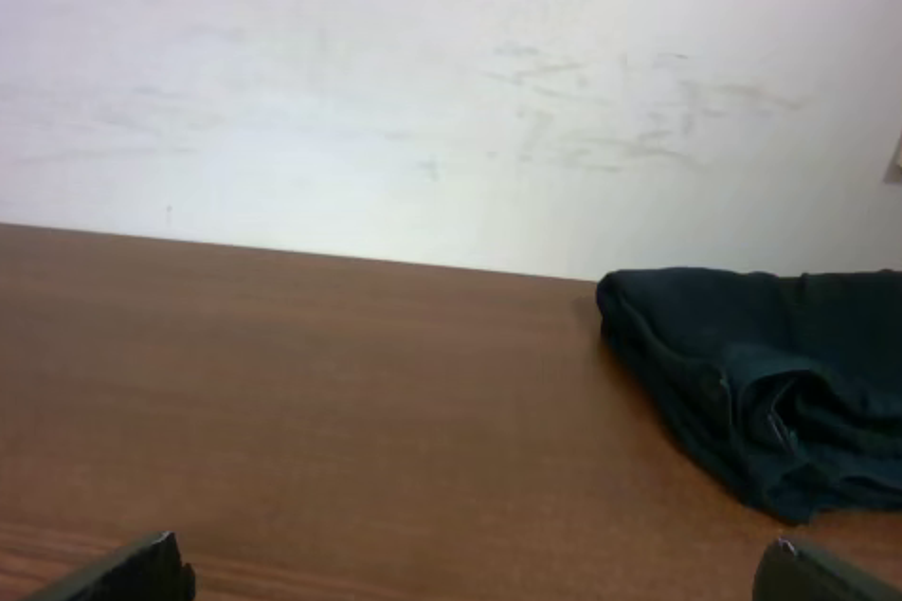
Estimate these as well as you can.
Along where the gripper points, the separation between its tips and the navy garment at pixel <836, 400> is 243 mm.
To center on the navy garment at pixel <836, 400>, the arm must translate right.
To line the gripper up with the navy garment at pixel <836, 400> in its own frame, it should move 215 mm to the right and 112 mm down.
